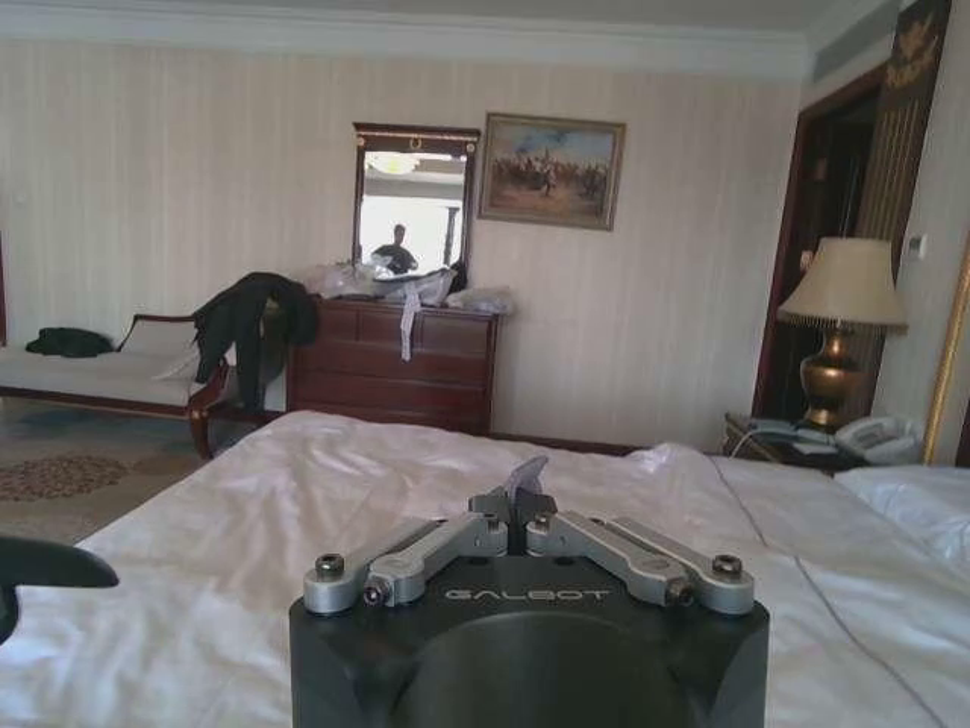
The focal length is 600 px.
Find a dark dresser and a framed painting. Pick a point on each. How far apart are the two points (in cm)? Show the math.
Dark dresser: pixel (352, 372), depth ≈ 332.2 cm
Framed painting: pixel (550, 173), depth ≈ 351.8 cm
Gap across the image ≈ 163.7 cm
Depth gap = 351.8 − 332.2 = 19.6 cm
Straight-line distance = √(gap across the image² + depth gap²) = √(163.7² + 19.6²) = 164.9 cm
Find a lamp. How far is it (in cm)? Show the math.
Position in the image: (843, 296)
Edge pixels: (802, 381), (889, 242)
Span in the image = √((889 − 802)² + (381 − 242)²) = 164 px
Actual span ≈ 58.0 cm
Distance from the camera = focal length × actual span ÷ span in the image = 600 × 58.0 ÷ 164 = 212.2 cm
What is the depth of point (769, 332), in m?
3.484
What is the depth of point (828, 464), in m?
1.851
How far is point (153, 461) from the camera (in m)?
3.061
